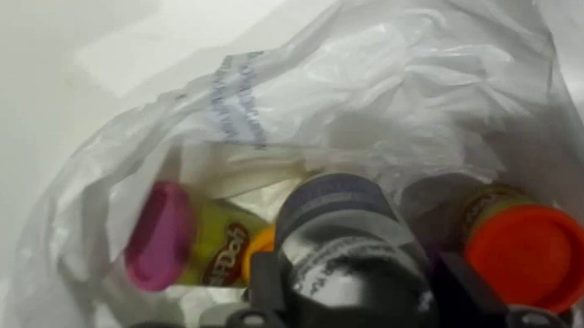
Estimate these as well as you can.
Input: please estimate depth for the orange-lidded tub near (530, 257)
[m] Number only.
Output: 0.256
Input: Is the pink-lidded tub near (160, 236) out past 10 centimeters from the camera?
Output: yes
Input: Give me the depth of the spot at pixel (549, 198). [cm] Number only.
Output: 27.5
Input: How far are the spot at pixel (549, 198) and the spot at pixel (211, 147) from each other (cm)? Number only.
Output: 15.3
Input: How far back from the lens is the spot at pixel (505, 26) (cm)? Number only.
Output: 25.7
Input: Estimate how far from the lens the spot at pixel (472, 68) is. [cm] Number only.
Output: 26.3
